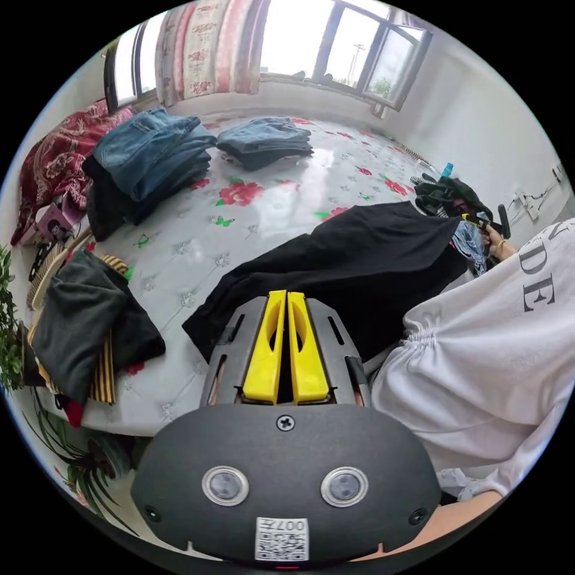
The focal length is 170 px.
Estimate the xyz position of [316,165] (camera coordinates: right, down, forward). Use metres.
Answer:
(0.121, -0.568, 0.624)

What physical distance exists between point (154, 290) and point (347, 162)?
1.001 m

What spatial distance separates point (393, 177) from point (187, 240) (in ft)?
3.588

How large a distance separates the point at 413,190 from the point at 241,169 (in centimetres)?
96.0

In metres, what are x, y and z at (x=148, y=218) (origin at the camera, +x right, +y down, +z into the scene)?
(-0.455, -0.240, 0.397)

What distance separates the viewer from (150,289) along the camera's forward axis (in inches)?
12.59

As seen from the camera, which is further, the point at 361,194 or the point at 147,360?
the point at 361,194

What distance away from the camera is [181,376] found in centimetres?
26.4

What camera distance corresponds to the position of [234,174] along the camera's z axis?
52.3 centimetres

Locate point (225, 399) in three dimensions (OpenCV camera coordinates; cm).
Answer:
(-2.6, 4.3, 5.7)

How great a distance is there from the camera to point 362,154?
31.64 inches

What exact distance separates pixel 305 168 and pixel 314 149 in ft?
0.897

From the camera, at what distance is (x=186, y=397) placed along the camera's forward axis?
0.816 feet

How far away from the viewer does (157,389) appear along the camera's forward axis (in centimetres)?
24.0

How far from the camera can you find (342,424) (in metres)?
0.045

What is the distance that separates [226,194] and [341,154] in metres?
0.730

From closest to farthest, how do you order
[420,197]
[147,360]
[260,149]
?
1. [147,360]
2. [260,149]
3. [420,197]

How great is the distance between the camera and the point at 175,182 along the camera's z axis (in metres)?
0.422

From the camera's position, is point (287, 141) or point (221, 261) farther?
point (287, 141)

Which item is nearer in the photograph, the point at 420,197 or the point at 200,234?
the point at 200,234

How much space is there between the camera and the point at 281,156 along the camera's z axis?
1.885 feet

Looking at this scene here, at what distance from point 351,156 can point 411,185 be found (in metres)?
0.412

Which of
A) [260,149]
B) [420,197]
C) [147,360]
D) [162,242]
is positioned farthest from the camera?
[420,197]
